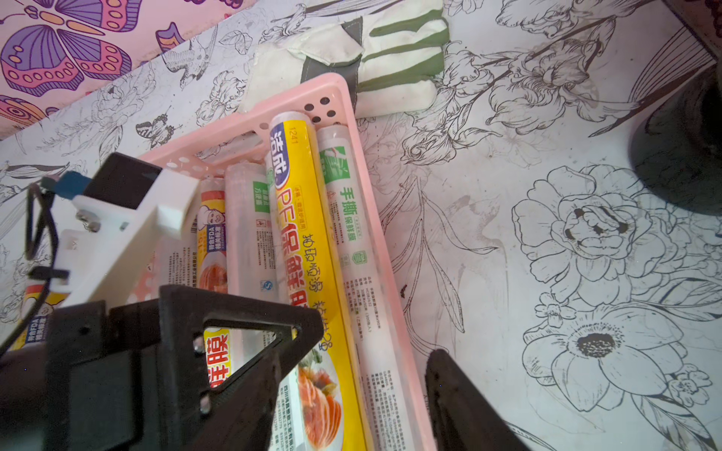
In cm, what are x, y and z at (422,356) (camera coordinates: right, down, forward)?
(5.7, 10.4, 20.9)

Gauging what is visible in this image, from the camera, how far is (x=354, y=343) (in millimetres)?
165

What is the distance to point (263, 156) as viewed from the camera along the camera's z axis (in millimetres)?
260

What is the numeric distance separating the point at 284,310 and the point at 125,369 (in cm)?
6.3

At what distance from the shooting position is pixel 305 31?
1.078 ft

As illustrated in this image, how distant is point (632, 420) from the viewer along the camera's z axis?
16.7cm

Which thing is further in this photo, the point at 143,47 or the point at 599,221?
the point at 143,47

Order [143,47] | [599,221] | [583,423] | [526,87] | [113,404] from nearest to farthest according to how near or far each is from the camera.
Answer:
1. [113,404]
2. [583,423]
3. [599,221]
4. [526,87]
5. [143,47]

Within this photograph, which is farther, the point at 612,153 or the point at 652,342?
the point at 612,153

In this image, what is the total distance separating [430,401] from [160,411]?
95 mm

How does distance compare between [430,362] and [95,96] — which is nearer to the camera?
[430,362]

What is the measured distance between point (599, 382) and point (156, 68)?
0.65 metres

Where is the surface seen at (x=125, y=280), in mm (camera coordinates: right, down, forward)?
(-112, 27, 123)

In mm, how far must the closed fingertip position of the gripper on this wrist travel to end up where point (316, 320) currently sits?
53

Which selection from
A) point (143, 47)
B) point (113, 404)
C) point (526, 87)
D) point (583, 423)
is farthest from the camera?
point (143, 47)

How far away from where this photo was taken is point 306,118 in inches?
8.39

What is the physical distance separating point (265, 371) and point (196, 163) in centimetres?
23.6

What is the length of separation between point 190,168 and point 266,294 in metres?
0.15

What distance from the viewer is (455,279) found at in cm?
21.7

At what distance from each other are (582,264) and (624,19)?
0.728ft

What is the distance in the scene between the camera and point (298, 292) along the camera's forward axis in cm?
16.5

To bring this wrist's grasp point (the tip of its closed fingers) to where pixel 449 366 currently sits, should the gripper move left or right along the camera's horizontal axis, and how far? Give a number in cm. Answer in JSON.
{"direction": "right", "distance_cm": 3.1}

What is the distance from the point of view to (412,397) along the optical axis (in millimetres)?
147

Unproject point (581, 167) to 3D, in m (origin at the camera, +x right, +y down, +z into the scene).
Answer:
(0.191, -0.042, 0.213)

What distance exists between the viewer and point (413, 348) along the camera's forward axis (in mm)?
213

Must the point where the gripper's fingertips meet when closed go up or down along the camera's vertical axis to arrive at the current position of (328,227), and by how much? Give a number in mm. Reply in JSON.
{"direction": "up", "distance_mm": 46}

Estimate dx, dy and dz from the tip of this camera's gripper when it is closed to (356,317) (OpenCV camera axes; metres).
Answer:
(0.001, 0.014, 0.087)
